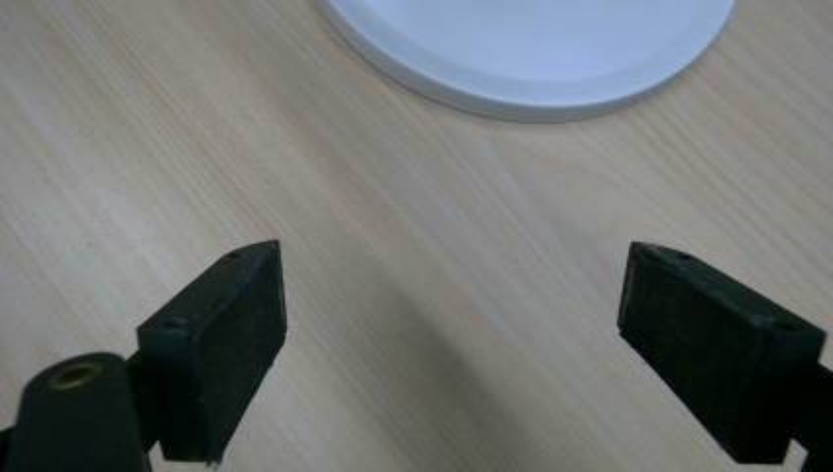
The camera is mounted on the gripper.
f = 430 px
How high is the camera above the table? roughly 15.8 centimetres
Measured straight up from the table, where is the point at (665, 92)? roughly 0.0 centimetres
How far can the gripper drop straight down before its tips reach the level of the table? roughly 4.9 centimetres
